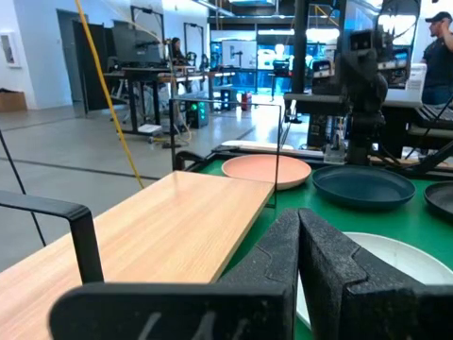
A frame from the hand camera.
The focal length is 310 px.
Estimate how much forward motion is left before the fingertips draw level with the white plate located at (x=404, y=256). 239mm
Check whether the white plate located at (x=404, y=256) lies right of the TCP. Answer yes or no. yes
